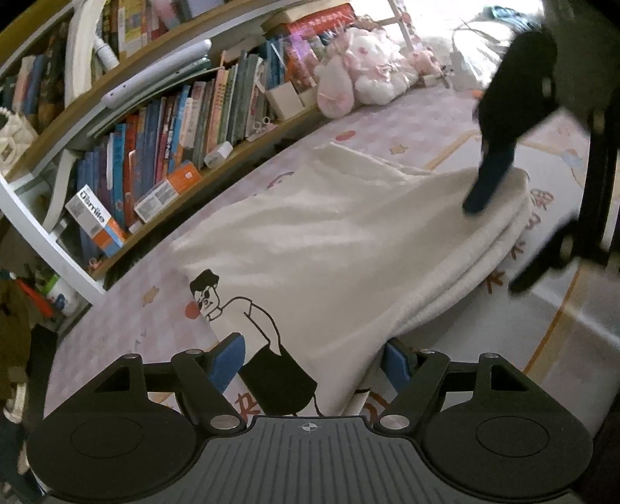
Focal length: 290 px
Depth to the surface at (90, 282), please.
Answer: 45.1cm
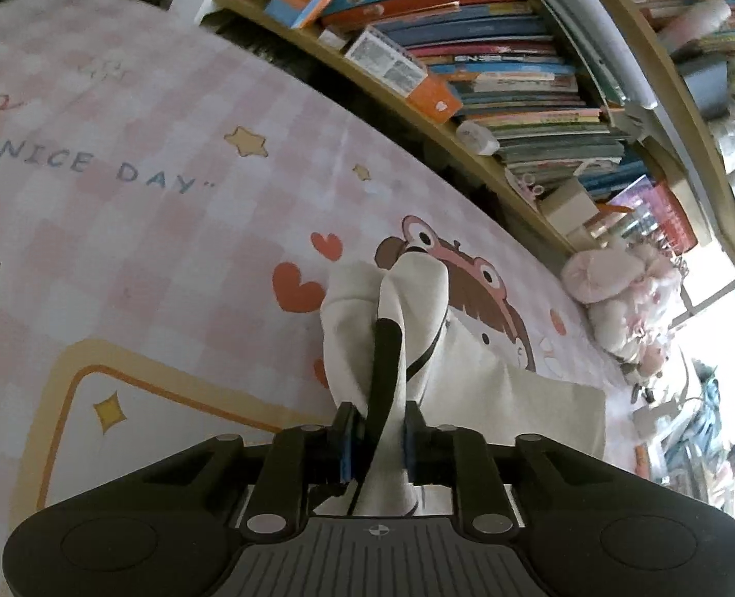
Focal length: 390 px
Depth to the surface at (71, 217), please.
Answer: 14.5cm
